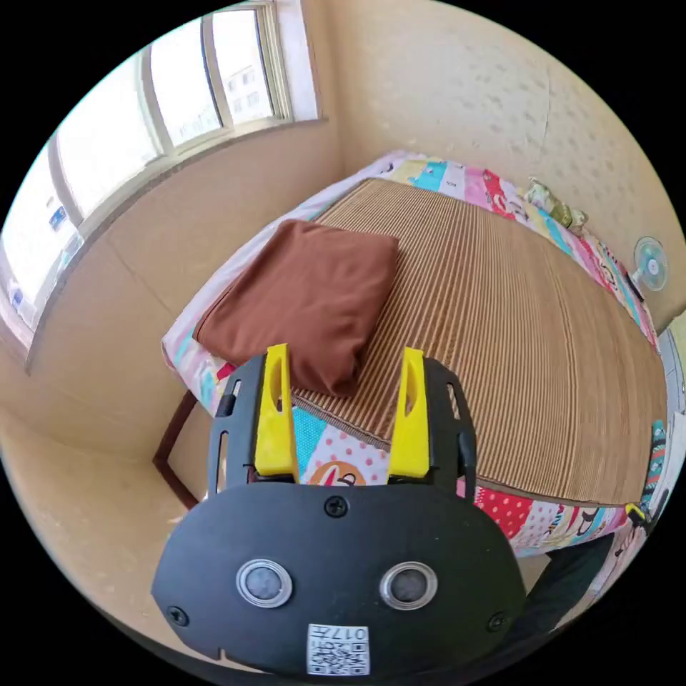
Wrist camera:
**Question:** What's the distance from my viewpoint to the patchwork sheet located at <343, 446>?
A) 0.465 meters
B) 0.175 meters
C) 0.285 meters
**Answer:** C

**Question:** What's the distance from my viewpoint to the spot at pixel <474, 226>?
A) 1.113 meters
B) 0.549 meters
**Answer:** B

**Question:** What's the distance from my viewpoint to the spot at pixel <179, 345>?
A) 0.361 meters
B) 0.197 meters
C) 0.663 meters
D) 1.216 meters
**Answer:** A

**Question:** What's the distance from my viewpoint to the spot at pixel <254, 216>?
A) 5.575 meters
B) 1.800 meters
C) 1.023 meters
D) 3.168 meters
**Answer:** C

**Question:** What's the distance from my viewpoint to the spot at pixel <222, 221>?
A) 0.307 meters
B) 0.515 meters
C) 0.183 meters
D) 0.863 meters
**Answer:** D

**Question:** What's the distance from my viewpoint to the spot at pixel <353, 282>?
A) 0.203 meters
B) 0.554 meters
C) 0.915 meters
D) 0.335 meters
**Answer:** D

